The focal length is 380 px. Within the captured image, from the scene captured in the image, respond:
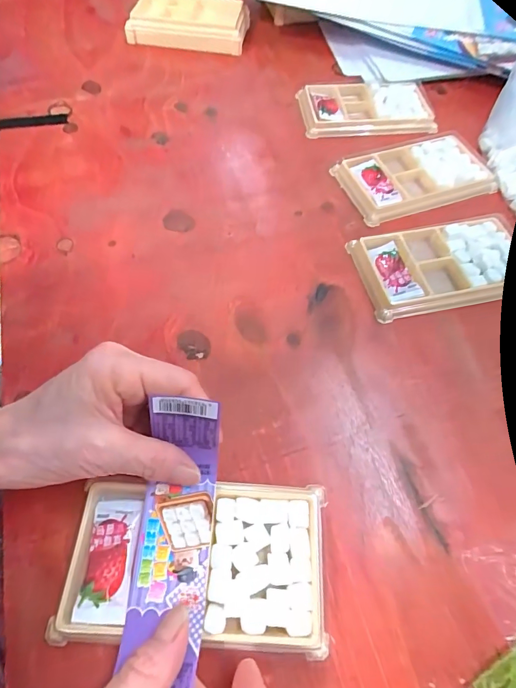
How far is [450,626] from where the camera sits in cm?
19.8

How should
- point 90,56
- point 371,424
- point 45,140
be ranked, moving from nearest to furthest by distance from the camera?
point 371,424 → point 45,140 → point 90,56

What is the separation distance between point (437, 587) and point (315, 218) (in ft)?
0.927

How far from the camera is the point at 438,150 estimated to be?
0.372 meters

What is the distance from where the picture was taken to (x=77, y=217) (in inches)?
13.04

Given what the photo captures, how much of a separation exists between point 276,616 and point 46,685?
0.113 metres

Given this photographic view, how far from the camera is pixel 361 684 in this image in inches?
7.27

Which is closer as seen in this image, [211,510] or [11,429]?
[11,429]

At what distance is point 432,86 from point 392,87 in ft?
0.209

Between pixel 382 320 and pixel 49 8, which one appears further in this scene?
pixel 49 8

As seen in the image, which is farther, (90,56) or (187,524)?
(90,56)

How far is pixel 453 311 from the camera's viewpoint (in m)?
0.296

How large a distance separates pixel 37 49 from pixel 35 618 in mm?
623

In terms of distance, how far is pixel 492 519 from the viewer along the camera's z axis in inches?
8.71

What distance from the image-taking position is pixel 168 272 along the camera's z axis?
0.994 feet

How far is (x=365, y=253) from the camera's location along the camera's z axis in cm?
31.1

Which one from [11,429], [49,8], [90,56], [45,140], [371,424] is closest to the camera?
[11,429]

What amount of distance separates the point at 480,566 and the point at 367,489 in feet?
0.230

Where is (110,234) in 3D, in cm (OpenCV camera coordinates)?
(-12.4, -9.2, 32.1)

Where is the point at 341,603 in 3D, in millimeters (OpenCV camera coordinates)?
(44, 137, 201)

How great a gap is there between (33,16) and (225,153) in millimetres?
419

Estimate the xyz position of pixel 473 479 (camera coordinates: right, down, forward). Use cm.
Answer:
(13.2, 8.3, 23.3)

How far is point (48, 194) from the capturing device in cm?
34.4
